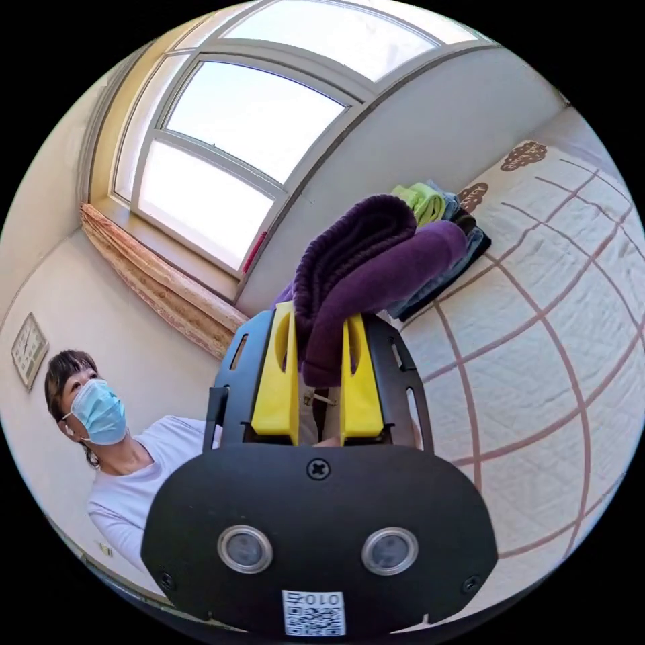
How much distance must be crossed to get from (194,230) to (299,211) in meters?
0.793

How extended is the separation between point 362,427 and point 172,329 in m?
1.304

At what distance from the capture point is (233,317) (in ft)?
3.126

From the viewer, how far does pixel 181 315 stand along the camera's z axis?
92.7cm

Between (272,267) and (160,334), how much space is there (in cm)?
80.9

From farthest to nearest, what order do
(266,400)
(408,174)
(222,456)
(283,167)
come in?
(283,167), (408,174), (266,400), (222,456)

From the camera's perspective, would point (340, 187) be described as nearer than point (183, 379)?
Yes

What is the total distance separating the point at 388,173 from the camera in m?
0.585

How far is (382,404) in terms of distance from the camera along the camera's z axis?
67 mm

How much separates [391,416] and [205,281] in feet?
4.095

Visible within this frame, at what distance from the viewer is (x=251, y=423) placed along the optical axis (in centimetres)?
6.1

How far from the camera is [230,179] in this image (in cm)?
77.8

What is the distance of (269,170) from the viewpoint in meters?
0.749

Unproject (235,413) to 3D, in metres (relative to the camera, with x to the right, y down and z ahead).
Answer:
(-0.033, 0.032, 0.062)

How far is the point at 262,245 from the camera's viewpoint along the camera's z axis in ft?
2.888

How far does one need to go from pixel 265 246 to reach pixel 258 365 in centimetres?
96.8

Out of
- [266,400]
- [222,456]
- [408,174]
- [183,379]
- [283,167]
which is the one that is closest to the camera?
[222,456]

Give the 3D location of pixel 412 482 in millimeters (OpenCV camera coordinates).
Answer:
(26, 44, 40)

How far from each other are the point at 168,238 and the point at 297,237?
35.80 inches

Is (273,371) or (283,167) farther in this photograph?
(283,167)

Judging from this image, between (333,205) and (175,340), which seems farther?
(175,340)

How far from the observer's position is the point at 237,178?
0.775 meters

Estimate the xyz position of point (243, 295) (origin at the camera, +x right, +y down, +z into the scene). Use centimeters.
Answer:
(-50.0, -20.6, 109.5)
